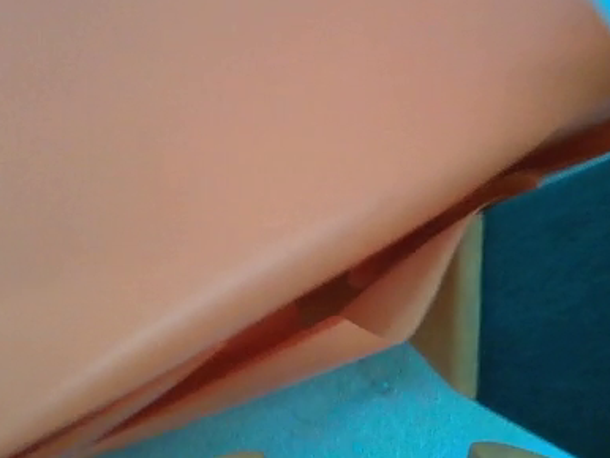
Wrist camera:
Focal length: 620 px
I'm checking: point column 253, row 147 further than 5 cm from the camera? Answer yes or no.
Yes.
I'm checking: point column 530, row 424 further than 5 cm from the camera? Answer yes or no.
Yes.
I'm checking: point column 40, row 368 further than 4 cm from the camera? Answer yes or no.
Yes.
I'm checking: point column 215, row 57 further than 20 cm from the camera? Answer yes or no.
No.
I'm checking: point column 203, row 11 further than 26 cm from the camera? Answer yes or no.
No.
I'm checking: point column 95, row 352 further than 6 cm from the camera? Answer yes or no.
Yes.
